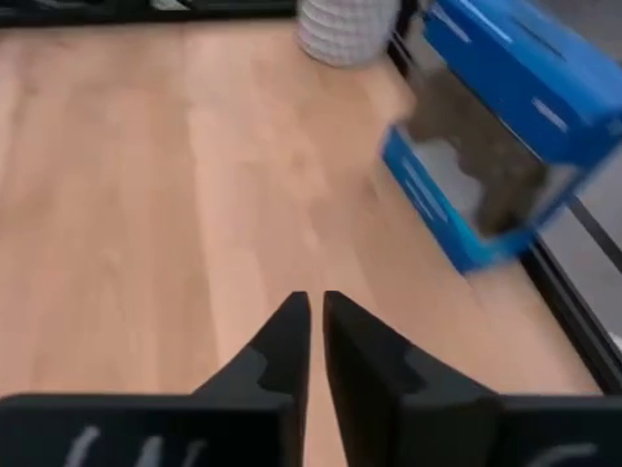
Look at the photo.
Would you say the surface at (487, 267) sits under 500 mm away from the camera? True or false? true
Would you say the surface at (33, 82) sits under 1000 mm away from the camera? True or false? true
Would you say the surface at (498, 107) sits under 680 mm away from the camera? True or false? true
